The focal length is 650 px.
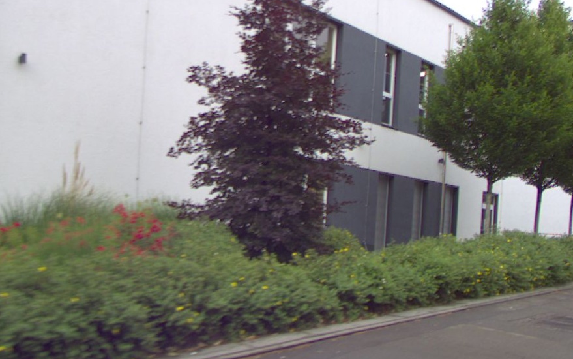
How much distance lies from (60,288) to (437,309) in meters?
5.57

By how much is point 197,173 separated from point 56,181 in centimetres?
284

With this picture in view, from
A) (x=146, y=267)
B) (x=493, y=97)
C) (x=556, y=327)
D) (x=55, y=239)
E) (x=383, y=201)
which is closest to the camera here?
(x=146, y=267)

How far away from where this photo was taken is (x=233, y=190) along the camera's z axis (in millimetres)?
11583

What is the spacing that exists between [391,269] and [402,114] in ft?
47.6

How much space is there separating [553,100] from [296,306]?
13784mm

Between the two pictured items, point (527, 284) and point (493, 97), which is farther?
point (493, 97)

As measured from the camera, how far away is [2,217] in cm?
939

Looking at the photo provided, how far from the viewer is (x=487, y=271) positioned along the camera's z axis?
11.4 meters

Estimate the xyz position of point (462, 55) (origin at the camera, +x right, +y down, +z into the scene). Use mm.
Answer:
(4699, -3259, 19487)

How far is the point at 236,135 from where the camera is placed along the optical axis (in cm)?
1206

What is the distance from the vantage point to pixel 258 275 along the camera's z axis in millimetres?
7431

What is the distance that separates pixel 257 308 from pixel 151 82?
8.46m

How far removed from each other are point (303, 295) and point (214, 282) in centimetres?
118

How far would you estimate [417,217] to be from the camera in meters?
24.8

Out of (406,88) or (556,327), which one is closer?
(556,327)

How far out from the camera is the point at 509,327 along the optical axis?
332 inches

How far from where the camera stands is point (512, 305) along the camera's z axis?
10.5m

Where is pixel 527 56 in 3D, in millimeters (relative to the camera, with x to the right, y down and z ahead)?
(6224, -3127, 19208)

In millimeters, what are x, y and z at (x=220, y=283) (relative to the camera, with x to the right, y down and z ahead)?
(-698, 1064, 6856)

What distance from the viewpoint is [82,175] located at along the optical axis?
10.9 m

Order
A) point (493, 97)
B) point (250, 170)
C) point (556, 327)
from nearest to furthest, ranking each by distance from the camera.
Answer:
point (556, 327) < point (250, 170) < point (493, 97)

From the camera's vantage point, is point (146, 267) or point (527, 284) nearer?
point (146, 267)
